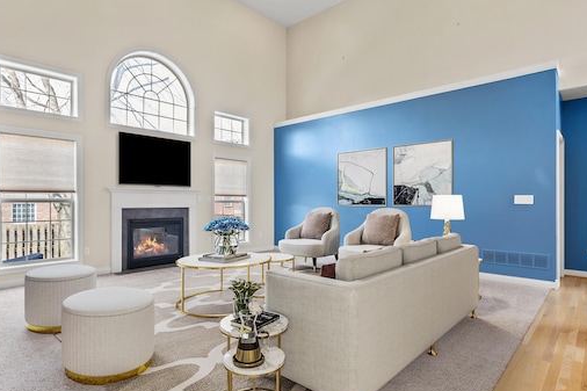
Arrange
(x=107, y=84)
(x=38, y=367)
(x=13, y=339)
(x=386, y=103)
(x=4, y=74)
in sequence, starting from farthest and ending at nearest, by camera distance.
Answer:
(x=386, y=103) > (x=107, y=84) > (x=4, y=74) > (x=13, y=339) > (x=38, y=367)

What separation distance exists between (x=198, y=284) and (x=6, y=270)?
243 centimetres

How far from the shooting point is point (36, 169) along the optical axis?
438cm

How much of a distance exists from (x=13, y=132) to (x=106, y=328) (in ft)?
12.1

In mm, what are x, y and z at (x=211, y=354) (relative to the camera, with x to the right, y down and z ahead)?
(-591, 1147, 2328)

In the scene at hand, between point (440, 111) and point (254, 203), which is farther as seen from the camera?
point (254, 203)

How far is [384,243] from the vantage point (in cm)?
488

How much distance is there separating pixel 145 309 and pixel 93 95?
13.6ft

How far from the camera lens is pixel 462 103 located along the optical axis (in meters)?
5.17

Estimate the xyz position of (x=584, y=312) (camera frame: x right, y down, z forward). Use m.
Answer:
(2.94, 1.19, 3.41)

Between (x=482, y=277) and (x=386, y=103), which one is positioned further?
(x=386, y=103)

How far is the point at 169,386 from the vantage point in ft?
6.22

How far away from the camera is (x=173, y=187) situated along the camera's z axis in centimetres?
576

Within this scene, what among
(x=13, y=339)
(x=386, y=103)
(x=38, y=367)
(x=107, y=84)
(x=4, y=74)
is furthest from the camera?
(x=386, y=103)

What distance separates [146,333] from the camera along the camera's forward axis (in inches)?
81.8

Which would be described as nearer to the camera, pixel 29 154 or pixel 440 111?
pixel 29 154

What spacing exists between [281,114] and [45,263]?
18.5 ft

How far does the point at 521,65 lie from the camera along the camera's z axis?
5220mm

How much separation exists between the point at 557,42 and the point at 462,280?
169 inches

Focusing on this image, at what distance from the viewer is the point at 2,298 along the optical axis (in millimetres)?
3622

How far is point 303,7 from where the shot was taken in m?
7.54

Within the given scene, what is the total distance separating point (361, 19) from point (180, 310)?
6.65 meters

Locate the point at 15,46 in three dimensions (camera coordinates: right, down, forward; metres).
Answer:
(-3.55, -1.89, 4.22)
